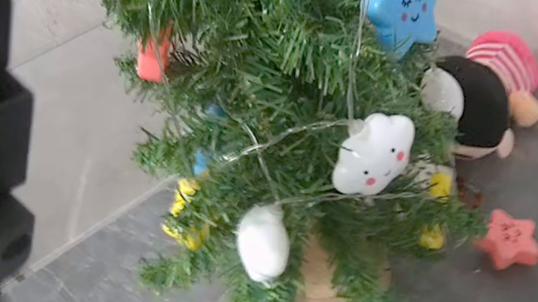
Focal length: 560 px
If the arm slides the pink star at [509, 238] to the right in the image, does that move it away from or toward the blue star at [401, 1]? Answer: Away from.
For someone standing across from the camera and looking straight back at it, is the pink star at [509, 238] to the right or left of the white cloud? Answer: Left.
